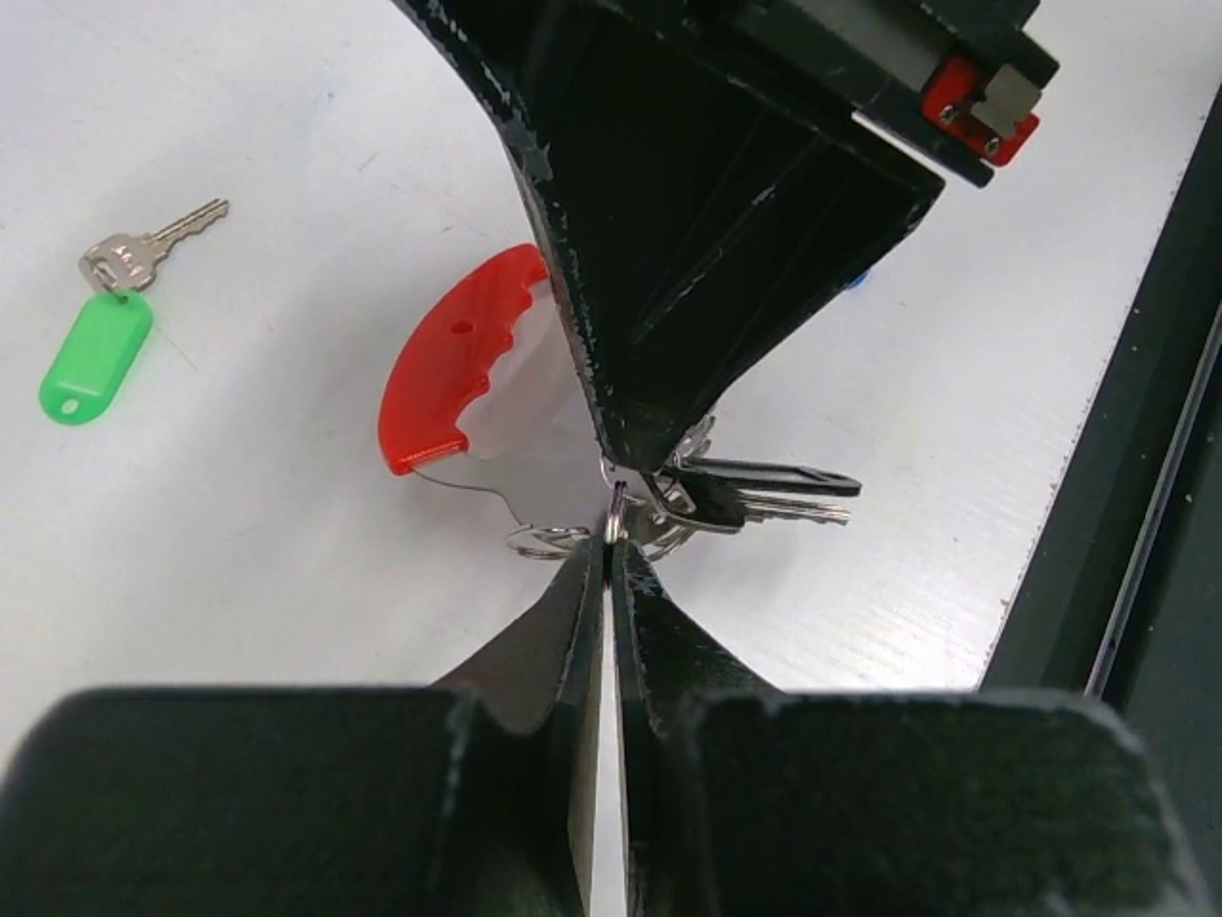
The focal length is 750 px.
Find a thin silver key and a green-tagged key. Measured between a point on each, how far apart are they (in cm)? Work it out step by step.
Thin silver key: pixel (121, 262), depth ≈ 25.4 cm
Green-tagged key: pixel (100, 348), depth ≈ 24.1 cm
Offset across the image ≈ 3.2 cm
Depth offset = 25.4 - 24.1 = 1.3 cm
Distance = √(offset across the image² + depth offset²) = √(3.2² + 1.3²) = 3.5 cm
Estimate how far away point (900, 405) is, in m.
0.25
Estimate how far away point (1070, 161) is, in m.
0.29
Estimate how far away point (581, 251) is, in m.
0.12
